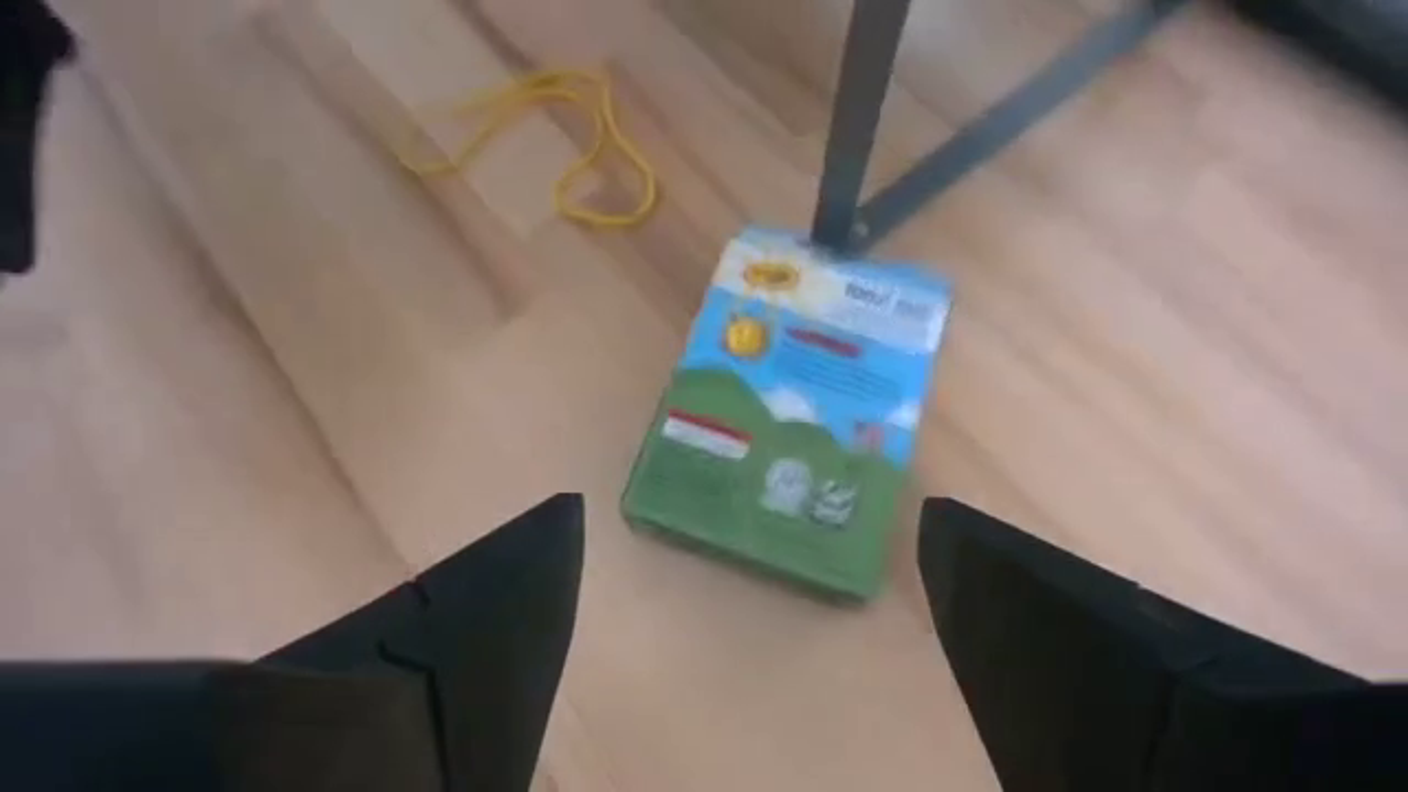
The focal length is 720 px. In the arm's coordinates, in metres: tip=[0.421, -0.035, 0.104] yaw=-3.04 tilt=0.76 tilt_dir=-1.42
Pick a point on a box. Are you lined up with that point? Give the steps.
Box: pixel (771, 469)
Spot straight below the gripper: (751, 609)
Gap right in the image ≈ 0.006 m
Gap up in the image ≈ 0.035 m
Image right, in the arm's axes = (cos(yaw), sin(yaw)) = (cos(-3.04), sin(-3.04)) = (-0.995, -0.101)
Image up, in the arm's axes = (-sin(yaw), cos(yaw)) = (0.101, -0.995)
Move = gap right · image right + gap up · image up = 0.006 · (-0.995, -0.101) + 0.035 · (0.101, -0.995) = (-0.002, -0.035) m
Goal = tip + move = (0.421, -0.035) + (-0.002, -0.035) = (0.419, -0.070) m
Distance to move = √((-0.002)² + (-0.035)²) = 0.035 m
Lined up (within 0.02 m)? 0.035 ≥ 0.02, so no
